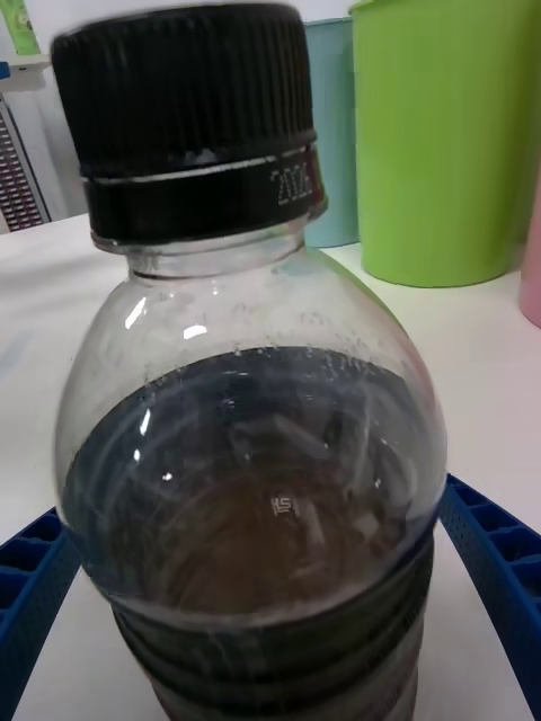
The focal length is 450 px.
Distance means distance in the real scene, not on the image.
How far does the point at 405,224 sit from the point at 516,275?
118 mm

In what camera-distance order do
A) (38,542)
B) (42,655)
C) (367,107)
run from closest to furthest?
(38,542) → (42,655) → (367,107)

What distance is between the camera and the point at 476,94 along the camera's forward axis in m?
0.320

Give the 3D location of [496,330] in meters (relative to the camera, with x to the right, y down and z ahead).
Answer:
(0.173, -0.025, 0.330)

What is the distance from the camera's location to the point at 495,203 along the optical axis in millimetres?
366

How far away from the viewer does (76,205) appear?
2233 millimetres

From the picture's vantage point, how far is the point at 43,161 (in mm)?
2341

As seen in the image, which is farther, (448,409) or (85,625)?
(448,409)

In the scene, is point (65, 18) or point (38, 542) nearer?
point (38, 542)

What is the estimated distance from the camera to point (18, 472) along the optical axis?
0.850 feet

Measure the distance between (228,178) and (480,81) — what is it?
345 millimetres

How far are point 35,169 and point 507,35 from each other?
2839 mm

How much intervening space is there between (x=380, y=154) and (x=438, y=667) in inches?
14.29

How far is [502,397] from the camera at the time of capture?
0.869 feet

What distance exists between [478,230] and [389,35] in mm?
165

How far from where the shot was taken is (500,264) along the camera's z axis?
1.318ft

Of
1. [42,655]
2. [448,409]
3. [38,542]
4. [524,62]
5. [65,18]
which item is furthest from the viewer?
[65,18]

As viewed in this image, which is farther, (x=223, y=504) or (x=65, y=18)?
(x=65, y=18)

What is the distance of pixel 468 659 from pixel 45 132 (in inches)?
98.96

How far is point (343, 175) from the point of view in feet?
1.574

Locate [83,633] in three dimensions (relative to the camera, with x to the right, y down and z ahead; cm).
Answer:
(-7.2, 10.7, 17.4)

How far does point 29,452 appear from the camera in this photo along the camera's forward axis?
10.80 inches

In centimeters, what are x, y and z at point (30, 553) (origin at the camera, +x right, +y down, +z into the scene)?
(-5.8, 4.7, 10.8)
